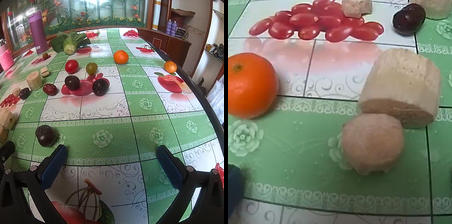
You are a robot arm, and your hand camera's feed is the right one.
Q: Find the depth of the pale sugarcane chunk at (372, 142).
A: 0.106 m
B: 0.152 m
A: A
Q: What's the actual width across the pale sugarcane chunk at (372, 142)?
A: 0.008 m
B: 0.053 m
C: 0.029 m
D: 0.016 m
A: C
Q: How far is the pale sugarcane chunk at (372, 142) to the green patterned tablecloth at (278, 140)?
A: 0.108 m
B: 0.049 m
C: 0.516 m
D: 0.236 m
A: B
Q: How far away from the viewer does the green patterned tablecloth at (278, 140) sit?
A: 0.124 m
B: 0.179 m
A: A
